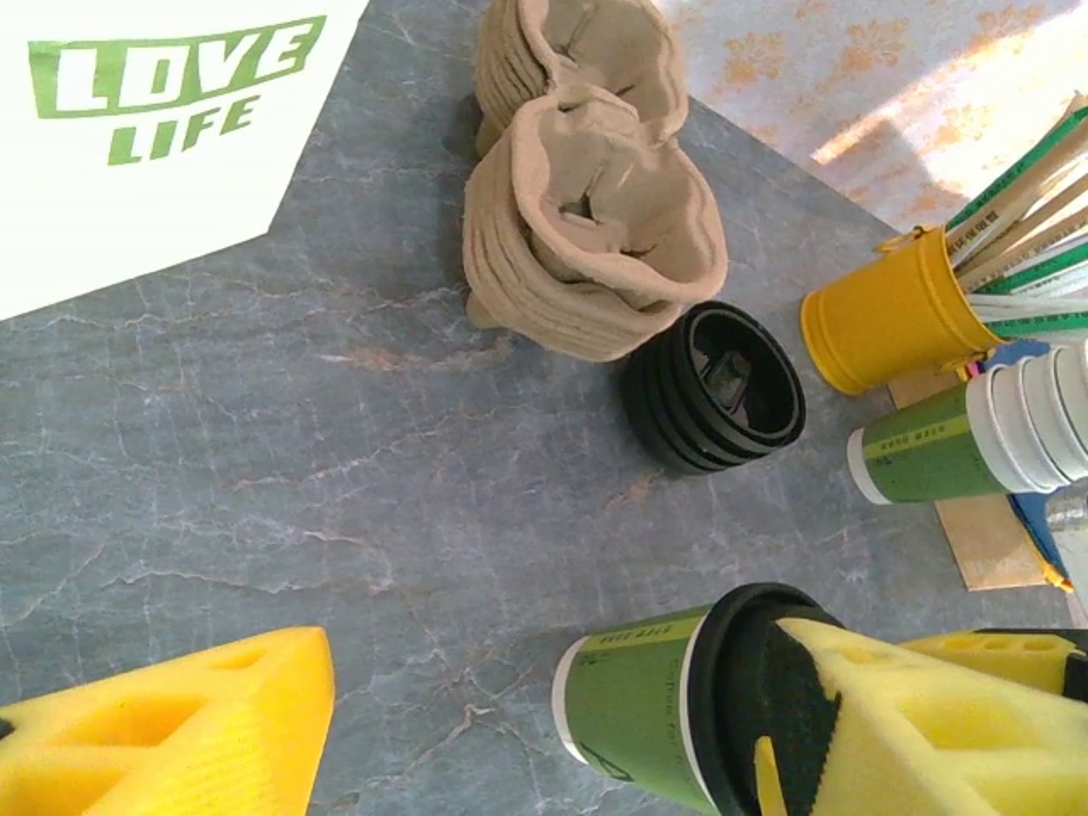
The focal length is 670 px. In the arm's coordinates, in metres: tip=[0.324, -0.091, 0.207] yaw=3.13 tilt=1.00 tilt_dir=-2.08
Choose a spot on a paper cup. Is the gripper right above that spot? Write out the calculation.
Paper cup: pixel (1048, 415)
Spot straight below the gripper: (234, 672)
Error right in the picture ≈ 0.399 m
Error up in the picture ≈ 0.138 m
Picture right, in the arm's axes = (cos(yaw), sin(yaw)) = (cos(3.13), sin(3.13)) = (-1.000, 0.012)
Picture up, in the arm's axes = (-sin(yaw), cos(yaw)) = (-0.012, -1.000)
Move = error right * picture right + error up * picture up = 0.399 * (-1.000, 0.012) + 0.138 * (-0.012, -1.000) = (-0.401, -0.133) m
New position = tip + move = (0.324, -0.091) + (-0.401, -0.133) = (-0.077, -0.224) m
Length of the move = sqrt((-0.401)^2 + (-0.133)^2) = 0.422 m
Lined up (within 0.02 m)? 0.422 >= 0.02, so no
